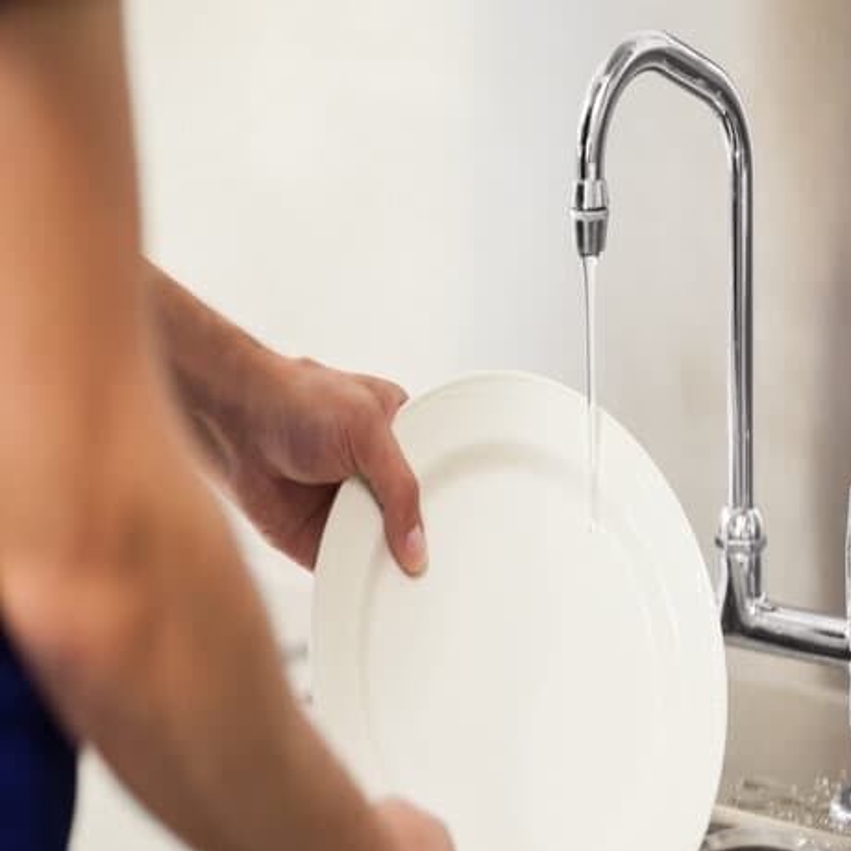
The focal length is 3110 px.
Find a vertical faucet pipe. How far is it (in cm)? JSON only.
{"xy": [739, 176], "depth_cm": 161.3}
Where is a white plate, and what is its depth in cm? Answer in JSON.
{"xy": [530, 665], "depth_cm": 157.5}
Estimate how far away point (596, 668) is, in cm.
156.5
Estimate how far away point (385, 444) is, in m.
1.54
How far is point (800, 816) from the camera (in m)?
1.68
